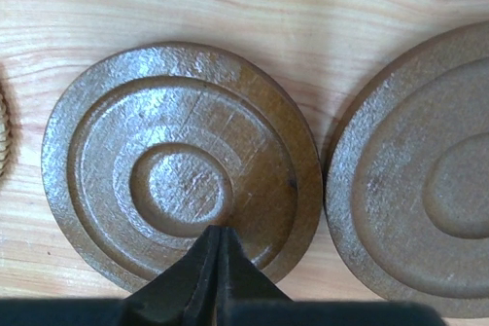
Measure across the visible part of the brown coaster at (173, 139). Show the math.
Physical span ≈ 10.4 cm
Opposite edges: (43, 173), (316, 155)
Apparent span = sqrt((316 - 43)^2 + (173 - 155)^2) = 274 px
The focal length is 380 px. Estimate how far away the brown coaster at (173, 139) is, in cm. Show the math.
Distance from the camera = focal length * physical span / apparent span = 380 * 10.4 / 274 = 14.4 cm
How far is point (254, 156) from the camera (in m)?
0.14
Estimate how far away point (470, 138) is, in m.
0.12
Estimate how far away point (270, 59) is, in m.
0.13
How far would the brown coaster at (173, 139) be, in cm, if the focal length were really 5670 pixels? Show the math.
Distance from the camera = focal length * physical span / apparent span = 5670 * 10.4 / 274 = 215.2 cm
